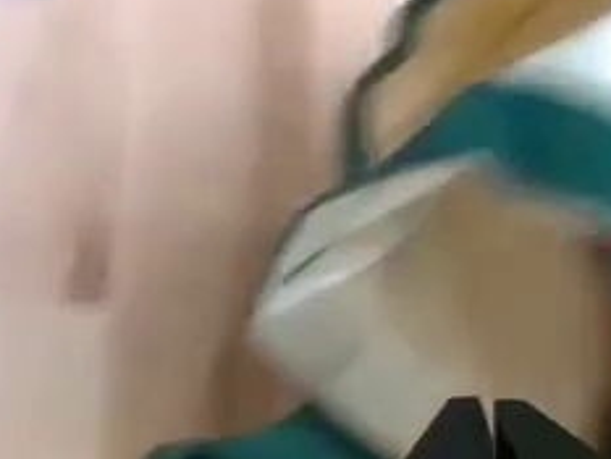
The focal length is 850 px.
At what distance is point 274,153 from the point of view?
0.232 meters

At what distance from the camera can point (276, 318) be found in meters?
0.174

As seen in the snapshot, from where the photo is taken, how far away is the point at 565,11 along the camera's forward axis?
0.157m

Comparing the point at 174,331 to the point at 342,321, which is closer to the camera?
the point at 342,321

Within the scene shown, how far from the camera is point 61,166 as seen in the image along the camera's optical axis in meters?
0.212

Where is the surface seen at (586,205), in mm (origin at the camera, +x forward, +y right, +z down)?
(157, 53, -5)

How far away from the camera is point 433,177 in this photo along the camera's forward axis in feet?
0.510

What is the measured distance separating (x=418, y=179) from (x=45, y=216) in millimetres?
96

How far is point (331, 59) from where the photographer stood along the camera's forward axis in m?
0.242

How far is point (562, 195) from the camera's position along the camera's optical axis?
0.156m

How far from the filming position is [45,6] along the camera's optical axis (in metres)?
0.216

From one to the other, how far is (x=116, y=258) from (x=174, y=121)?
0.123ft

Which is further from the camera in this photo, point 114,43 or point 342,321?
point 114,43

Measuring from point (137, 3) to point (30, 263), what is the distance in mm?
70

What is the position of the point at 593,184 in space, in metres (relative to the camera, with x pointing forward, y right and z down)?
(0.156, 0.054, -0.009)

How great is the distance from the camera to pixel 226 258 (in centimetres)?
22.3

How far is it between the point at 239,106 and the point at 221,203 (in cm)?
2.7

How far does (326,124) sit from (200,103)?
35 mm

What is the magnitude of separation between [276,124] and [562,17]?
3.73 inches

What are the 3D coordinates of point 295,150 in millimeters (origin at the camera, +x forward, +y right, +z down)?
(234, -2, -21)
